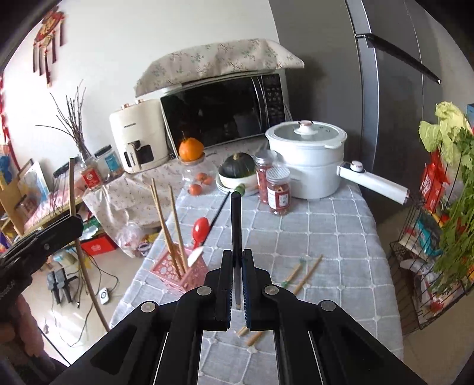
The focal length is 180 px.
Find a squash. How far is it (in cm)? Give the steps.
Location: (239, 165)
Opposite edges: (234, 153), (238, 178)
Size in pixels = √((238 - 234)² + (178 - 153)²) = 25 px
True size ≈ 7.9 cm
Distance from the camera = focal length × true size / size in pixels = 180 × 7.9 / 25 = 56.9 cm
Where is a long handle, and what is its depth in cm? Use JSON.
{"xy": [385, 187], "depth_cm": 33.3}
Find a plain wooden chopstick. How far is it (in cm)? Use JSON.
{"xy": [252, 340], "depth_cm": 24.8}
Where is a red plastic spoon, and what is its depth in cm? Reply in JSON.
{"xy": [201, 229], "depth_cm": 27.2}
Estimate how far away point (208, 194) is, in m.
0.62
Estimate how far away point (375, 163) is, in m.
0.47
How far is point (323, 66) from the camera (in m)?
0.49
